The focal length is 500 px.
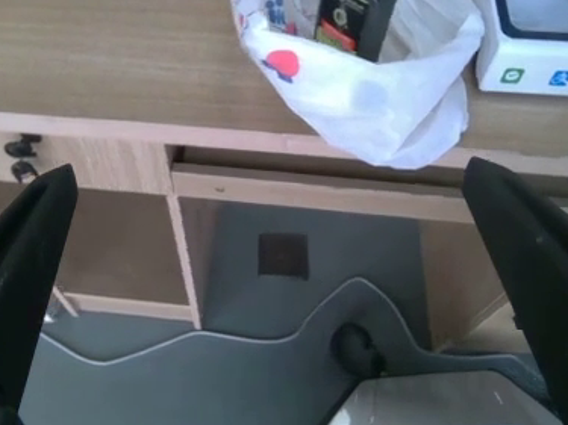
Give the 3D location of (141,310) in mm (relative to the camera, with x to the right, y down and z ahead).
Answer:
(-300, 208, 1019)

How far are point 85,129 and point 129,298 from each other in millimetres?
574

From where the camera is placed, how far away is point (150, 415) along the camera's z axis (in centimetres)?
96.3

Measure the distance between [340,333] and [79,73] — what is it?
31.19 inches

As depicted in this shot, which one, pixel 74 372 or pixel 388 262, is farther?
pixel 388 262

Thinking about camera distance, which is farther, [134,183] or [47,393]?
[47,393]

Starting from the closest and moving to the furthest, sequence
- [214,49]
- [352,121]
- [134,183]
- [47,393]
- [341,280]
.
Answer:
[352,121] < [214,49] < [134,183] < [47,393] < [341,280]

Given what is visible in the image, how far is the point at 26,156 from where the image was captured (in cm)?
49.1

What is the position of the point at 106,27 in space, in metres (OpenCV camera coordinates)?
(-0.194, -0.202, 0.518)

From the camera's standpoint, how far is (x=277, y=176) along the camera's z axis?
564 mm

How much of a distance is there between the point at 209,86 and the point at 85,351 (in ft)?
2.490

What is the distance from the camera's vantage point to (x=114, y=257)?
996mm

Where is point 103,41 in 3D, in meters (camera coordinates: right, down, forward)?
(-0.193, -0.183, 0.507)

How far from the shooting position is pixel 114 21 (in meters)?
0.524

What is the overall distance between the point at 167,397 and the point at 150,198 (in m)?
0.416

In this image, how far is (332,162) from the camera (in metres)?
0.564

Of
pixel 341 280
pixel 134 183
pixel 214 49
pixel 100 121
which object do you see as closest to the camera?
pixel 100 121

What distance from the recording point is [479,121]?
495mm

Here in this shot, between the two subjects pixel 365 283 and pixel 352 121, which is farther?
pixel 365 283

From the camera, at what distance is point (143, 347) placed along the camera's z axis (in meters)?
1.031

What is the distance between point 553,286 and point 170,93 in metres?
0.430

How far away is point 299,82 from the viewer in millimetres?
399

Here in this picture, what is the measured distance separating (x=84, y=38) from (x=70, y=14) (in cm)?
4.7
